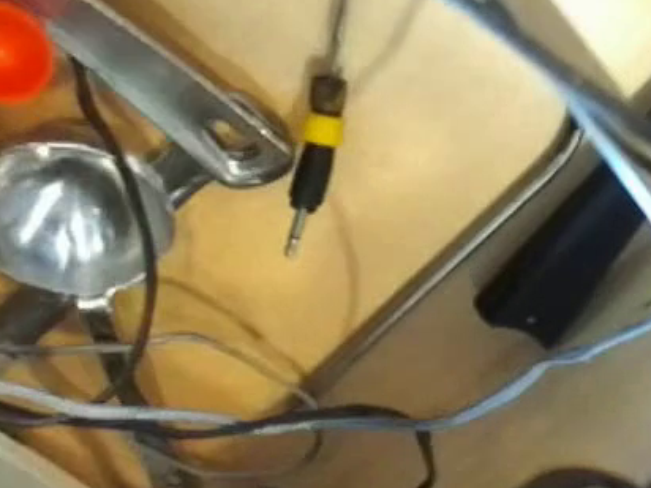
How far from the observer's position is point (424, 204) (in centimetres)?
26.6

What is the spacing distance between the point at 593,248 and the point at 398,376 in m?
0.062

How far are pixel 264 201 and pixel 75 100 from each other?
1.71 inches

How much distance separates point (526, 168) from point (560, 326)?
0.137ft

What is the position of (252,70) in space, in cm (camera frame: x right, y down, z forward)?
(-1.4, -3.5, 24.5)

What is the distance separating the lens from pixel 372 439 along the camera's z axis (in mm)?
305

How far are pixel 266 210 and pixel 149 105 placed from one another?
39 millimetres

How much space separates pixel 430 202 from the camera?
26.6 centimetres

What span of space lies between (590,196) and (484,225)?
0.026 m

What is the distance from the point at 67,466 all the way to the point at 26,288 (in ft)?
0.191

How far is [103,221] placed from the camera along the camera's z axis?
0.839 feet

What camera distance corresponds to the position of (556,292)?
10.60 inches

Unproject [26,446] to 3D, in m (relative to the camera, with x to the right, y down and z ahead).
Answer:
(-0.070, 0.049, 0.301)

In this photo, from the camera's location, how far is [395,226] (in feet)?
0.882

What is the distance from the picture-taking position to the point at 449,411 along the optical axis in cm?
29.7

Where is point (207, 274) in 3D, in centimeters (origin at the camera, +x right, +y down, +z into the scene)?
(-2.5, 0.7, 27.4)

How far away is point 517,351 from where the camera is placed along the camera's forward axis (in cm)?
28.7

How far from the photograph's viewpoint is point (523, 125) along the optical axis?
0.253m
